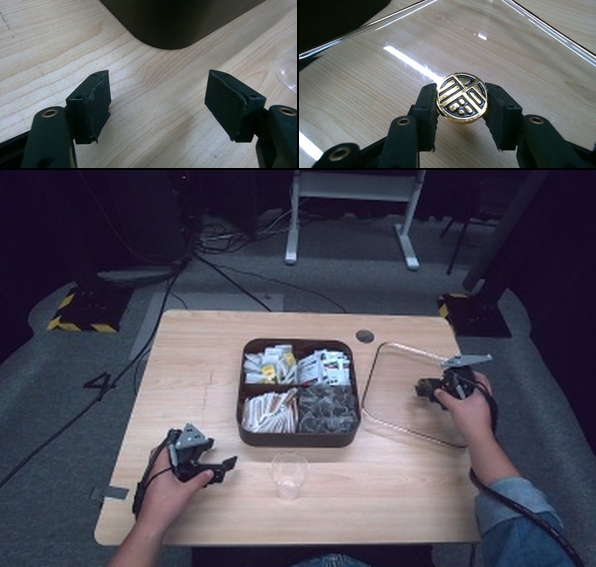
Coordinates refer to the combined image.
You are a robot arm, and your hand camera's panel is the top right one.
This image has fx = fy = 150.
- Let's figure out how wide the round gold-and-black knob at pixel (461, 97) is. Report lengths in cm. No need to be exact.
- 3 centimetres
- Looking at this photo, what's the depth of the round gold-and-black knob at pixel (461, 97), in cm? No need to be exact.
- 9 centimetres
